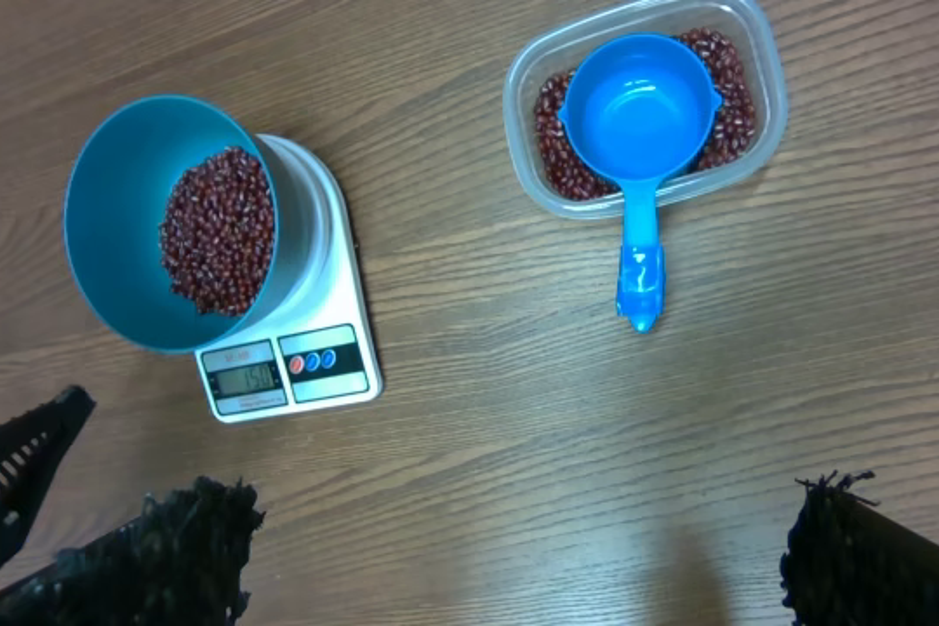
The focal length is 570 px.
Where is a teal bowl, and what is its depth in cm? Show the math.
Location: (169, 131)
Opposite edges: (122, 107), (234, 331)
Apparent size = √((234 - 122)² + (331 - 107)²) = 250 px
Physical size ≈ 16.5 cm
Depth = focal length · physical size / apparent size = 570 · 16.5 / 250 = 37.6 cm
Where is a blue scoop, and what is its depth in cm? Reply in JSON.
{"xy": [644, 101], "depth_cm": 36.9}
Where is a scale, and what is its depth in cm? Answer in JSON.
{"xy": [293, 366], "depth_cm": 44.5}
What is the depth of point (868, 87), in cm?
36.8
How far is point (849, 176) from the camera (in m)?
0.373
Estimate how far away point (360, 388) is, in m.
0.437
